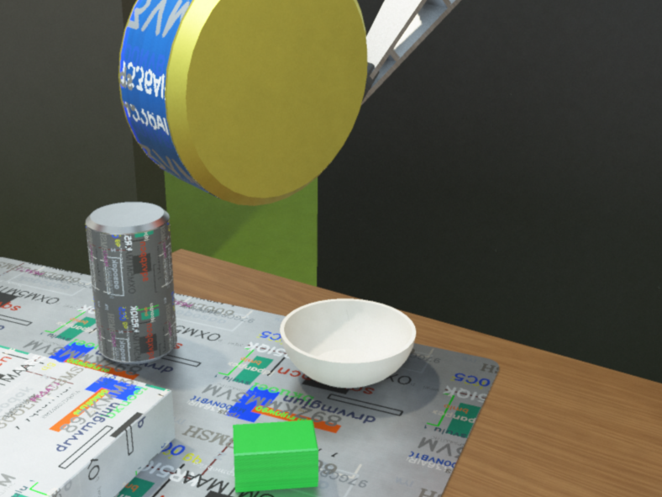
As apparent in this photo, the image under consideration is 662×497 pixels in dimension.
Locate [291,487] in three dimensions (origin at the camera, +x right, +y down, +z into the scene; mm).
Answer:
(-26, 156, 549)

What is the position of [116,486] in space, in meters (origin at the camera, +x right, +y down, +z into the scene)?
(-0.138, 0.153, 0.539)

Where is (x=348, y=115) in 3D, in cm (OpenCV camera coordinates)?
(0.6, -4.7, 29.7)

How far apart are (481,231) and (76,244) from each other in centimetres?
181.6

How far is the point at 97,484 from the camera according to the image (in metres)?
0.520

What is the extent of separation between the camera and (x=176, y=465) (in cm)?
57.1

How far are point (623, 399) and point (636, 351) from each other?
0.368 m

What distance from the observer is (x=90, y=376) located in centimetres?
59.9

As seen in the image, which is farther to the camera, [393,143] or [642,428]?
[393,143]

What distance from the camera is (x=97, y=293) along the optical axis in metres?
0.676

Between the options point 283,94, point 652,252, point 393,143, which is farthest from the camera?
point 393,143

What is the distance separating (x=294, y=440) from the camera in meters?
0.548

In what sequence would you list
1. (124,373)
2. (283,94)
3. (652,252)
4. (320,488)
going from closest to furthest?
(283,94)
(320,488)
(124,373)
(652,252)

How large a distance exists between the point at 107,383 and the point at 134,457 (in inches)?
2.50

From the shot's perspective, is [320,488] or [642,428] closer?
[320,488]

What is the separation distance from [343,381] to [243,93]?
1.331 feet

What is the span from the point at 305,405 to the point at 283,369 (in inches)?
2.23

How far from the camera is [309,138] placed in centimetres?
28.8

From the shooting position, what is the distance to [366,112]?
1.094m

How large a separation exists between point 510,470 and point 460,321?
0.551 m

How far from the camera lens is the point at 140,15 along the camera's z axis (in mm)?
256

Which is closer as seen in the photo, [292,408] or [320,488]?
[320,488]

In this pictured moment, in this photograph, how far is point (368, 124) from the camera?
1098mm
